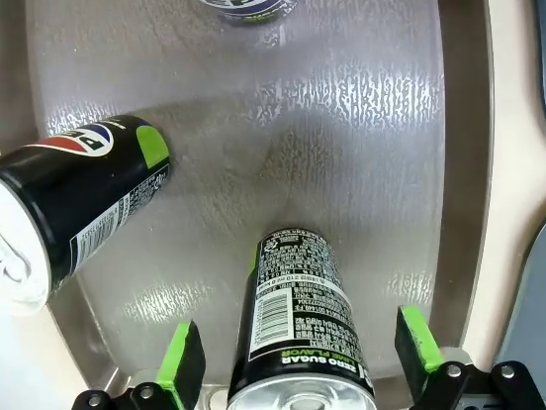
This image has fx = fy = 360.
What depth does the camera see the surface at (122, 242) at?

Seen from the camera, the surface at (122, 242) lies at a depth of 22.0 cm.

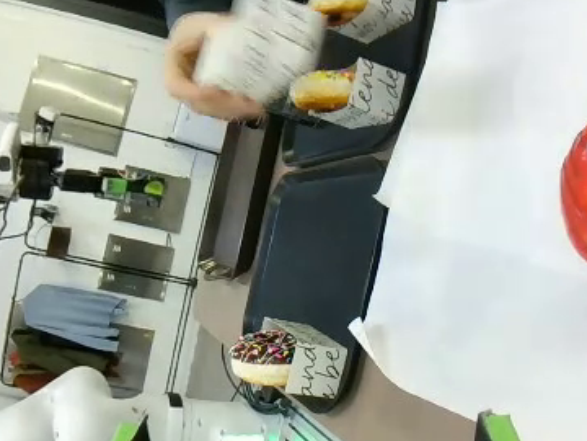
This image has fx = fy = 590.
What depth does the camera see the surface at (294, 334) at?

Seen from the camera, the surface at (294, 334) lies at a depth of 59.4 cm.

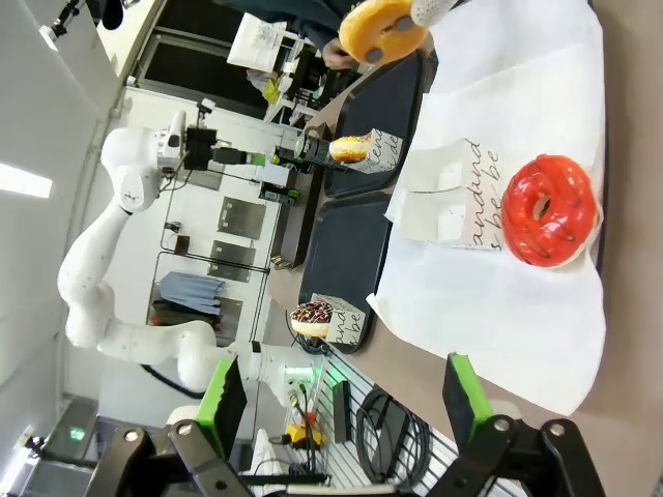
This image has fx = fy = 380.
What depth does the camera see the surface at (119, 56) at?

Seen from the camera, the surface at (119, 56) lies at a depth of 292.0 cm.

